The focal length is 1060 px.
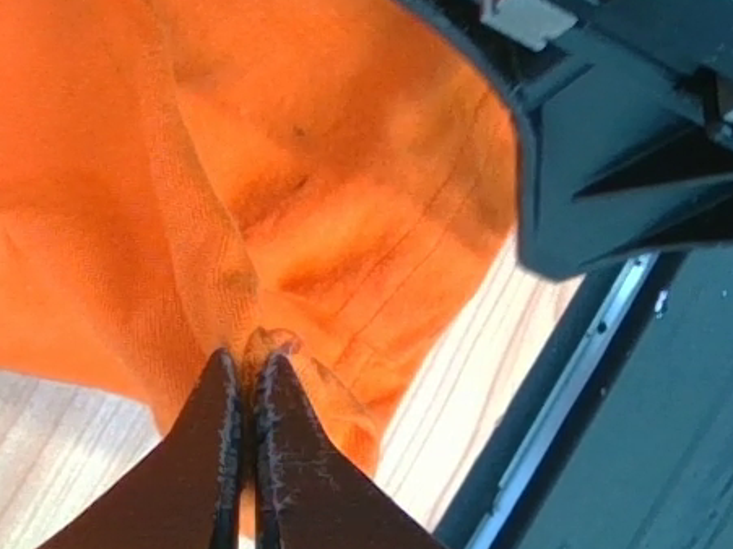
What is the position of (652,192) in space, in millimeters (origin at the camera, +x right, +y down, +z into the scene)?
(50, -15, 191)

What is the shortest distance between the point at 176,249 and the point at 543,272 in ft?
0.260

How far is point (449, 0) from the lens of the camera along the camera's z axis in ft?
0.478

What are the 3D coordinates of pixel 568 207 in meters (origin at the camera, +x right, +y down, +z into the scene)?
(0.038, -0.013, 0.205)

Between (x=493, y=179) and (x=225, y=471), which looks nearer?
(x=225, y=471)

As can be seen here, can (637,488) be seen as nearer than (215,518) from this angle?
No

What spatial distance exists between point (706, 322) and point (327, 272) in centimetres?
13.3

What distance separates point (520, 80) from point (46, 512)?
169mm

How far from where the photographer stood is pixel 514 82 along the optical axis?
0.162m

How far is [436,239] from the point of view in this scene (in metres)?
0.270

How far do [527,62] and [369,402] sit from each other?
0.459ft

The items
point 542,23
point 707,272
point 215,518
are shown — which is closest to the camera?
point 215,518

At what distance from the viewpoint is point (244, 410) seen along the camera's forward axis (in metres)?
0.121

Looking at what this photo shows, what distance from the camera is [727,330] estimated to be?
1.093 feet

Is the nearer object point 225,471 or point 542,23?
point 225,471

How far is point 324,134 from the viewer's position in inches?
9.93

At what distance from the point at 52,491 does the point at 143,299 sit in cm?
6.3

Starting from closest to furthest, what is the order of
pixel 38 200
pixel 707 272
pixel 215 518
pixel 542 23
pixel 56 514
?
pixel 215 518 < pixel 542 23 < pixel 38 200 < pixel 56 514 < pixel 707 272

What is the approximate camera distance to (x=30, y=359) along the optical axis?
0.237m

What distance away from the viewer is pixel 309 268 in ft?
0.839

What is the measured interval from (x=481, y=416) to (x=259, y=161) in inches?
4.23

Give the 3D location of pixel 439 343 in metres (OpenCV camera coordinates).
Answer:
(0.019, 0.019, 0.295)

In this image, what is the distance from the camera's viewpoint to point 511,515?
0.327 metres
